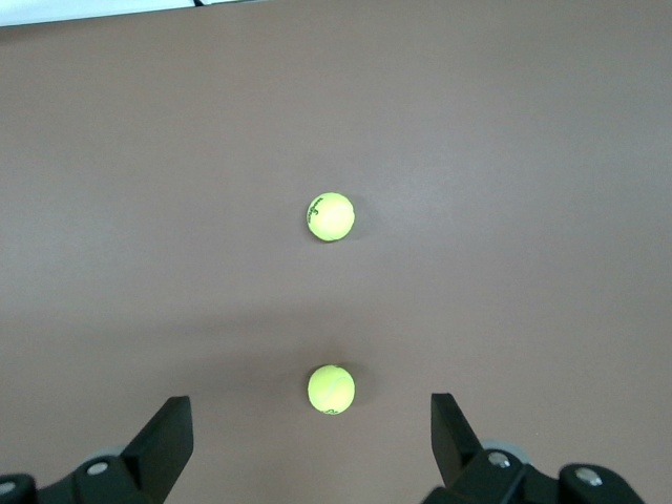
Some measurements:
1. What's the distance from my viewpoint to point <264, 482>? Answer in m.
0.627 meters or so.
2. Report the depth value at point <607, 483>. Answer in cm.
The camera is 9.2 centimeters from point <607, 483>.
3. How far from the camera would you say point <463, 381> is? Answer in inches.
Roughly 24.3 inches.
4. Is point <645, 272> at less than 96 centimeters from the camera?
yes
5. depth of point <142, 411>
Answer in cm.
62.6 centimeters.
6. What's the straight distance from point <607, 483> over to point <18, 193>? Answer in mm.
Just about 781 millimeters.
